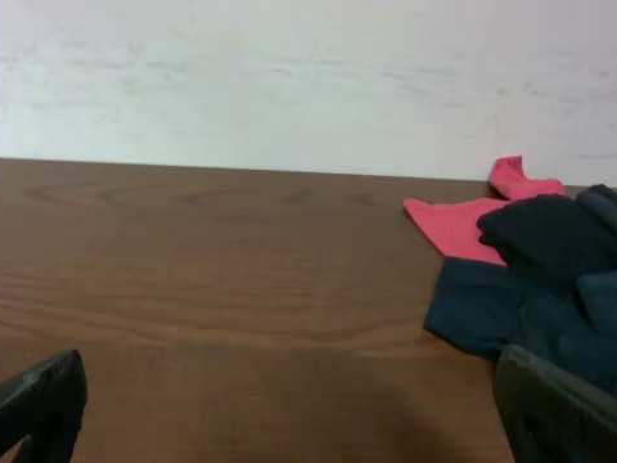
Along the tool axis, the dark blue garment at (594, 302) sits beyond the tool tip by 19.2 cm.
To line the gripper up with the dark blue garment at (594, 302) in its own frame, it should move 23.2 cm to the right and 10.9 cm down.
